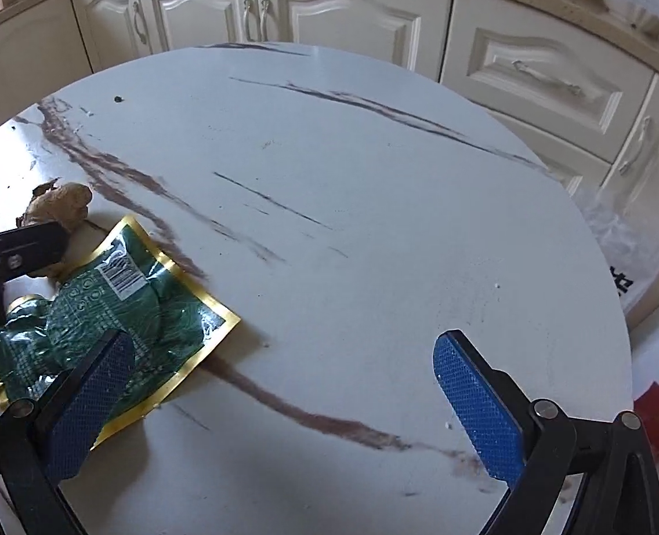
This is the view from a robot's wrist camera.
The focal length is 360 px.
Q: distance from camera to the surface at x=151, y=445? (Unit: centimetres) Round it.
A: 11 centimeters
Q: Need the farther of the surface at x=456, y=13 and the surface at x=68, y=80 from the camera.
A: The surface at x=68, y=80
Q: Give me the range from the camera to the surface at x=44, y=5. (Unit: centimetres) Round it.
A: 63 centimeters
Q: What is the Euclidean distance between the surface at x=456, y=13 and the surface at x=349, y=176? (Unit: centimetres) Round it.
A: 51 centimeters
Q: Tell me if the surface at x=332, y=417 is beyond 30 centimeters from the camera. Write 1 for yes and 0 for no.
A: 0
Q: Could you estimate how far the surface at x=349, y=176 is from the camera? (Unit: centimetres) Round it.
A: 20 centimeters
